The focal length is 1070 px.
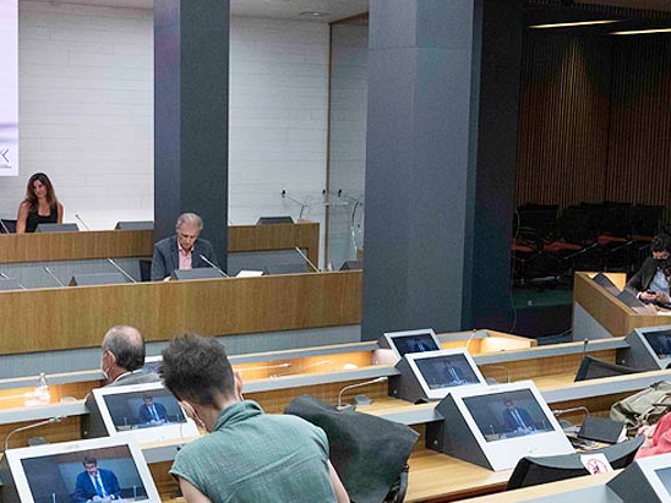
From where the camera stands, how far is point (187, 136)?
863 cm

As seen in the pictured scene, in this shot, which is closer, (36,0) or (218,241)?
(218,241)

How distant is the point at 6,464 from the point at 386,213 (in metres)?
3.77

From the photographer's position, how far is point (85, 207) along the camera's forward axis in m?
11.7

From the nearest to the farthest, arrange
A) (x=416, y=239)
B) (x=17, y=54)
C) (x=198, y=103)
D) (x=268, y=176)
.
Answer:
(x=416, y=239), (x=198, y=103), (x=17, y=54), (x=268, y=176)

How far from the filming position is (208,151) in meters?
8.77

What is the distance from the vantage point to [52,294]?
6588 millimetres

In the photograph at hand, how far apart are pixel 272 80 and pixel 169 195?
15.0ft

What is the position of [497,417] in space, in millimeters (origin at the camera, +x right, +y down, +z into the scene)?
(580, 601, 3944)

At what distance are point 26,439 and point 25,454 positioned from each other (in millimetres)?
1164

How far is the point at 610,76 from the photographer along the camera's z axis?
53.5 feet

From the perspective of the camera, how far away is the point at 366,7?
1216cm

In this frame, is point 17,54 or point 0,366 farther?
point 17,54

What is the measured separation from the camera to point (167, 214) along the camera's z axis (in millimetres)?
8876

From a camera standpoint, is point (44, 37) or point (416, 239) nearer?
point (416, 239)

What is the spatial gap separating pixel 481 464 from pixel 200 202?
17.4ft

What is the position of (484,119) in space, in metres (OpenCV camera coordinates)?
(1.50, -1.34, 11.17)

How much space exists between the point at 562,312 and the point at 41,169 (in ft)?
19.0

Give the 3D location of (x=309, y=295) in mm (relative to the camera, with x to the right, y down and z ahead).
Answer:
(-190, 315, 7679)

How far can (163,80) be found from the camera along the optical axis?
880cm

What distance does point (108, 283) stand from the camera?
711cm

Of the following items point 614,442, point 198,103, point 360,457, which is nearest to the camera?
point 360,457

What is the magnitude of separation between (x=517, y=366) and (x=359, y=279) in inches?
98.6
